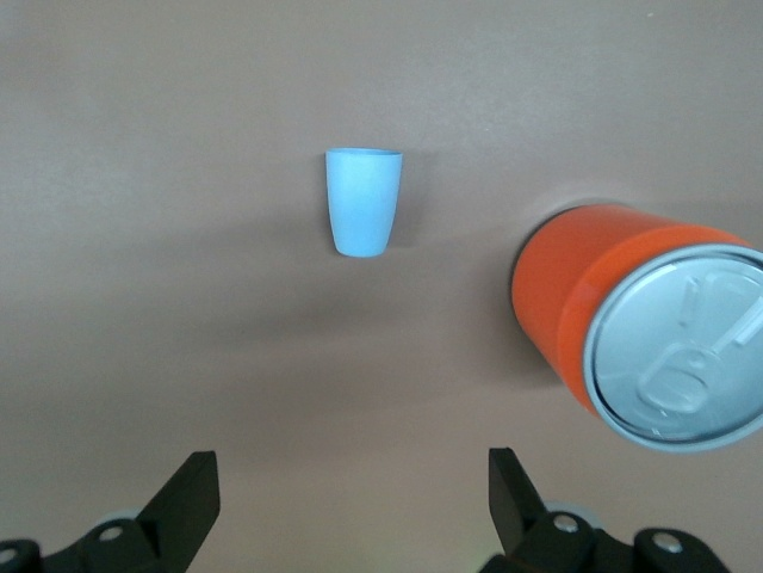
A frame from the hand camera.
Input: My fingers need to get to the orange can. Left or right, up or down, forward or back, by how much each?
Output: right: 20 centimeters; up: 3 centimeters; forward: 17 centimeters
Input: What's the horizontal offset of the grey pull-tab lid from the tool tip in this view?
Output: right: 23 centimeters
